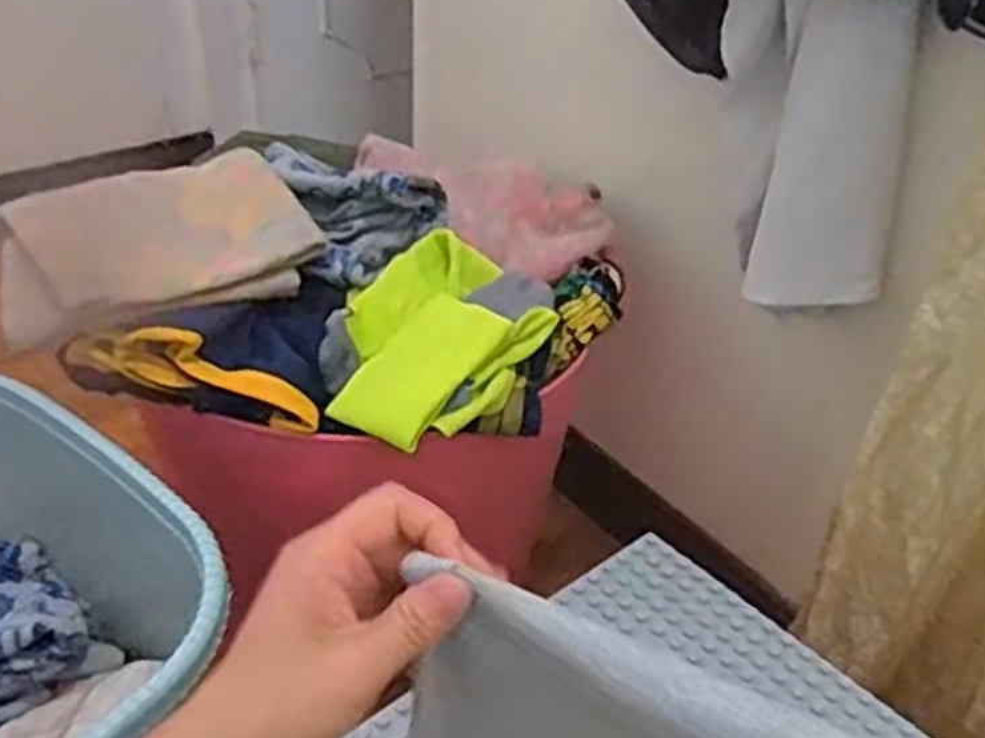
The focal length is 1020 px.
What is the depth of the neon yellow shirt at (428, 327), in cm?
80.1
